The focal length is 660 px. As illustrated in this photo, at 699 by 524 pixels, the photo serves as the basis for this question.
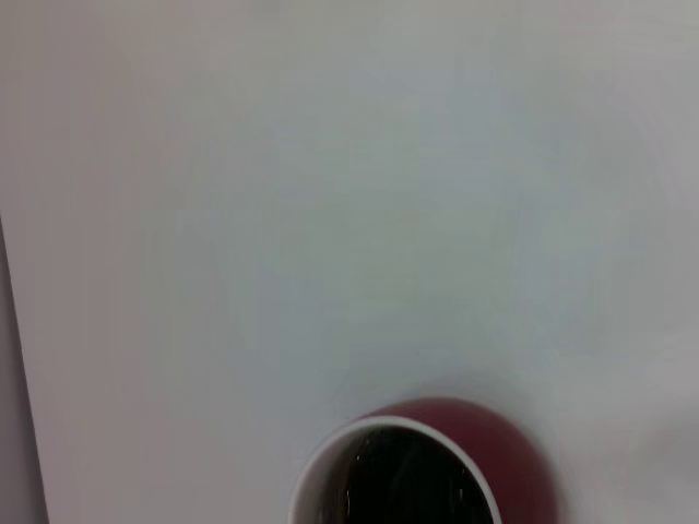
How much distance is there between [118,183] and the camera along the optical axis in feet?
1.411

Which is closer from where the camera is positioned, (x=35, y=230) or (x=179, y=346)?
(x=179, y=346)

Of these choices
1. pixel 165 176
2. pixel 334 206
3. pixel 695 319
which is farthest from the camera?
pixel 165 176

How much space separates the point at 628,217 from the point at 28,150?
39.6 cm

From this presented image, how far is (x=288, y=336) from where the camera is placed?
1.164 ft

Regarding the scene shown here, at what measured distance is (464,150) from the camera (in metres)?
0.328

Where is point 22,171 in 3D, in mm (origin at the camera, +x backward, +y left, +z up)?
(-474, 225, 66)

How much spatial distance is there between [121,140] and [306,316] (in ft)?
0.606

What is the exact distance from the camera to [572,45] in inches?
12.31

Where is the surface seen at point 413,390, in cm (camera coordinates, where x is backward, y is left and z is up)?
(-31.9, -3.4, -6.0)

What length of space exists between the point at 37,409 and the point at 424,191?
286mm

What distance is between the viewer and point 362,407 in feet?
1.079

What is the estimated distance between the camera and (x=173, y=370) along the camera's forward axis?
385mm

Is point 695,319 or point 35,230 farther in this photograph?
point 35,230

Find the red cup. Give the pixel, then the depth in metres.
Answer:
(522, 467), 0.290 metres

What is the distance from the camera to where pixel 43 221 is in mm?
456

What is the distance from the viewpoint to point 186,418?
0.376 metres

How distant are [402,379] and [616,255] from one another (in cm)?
11.2
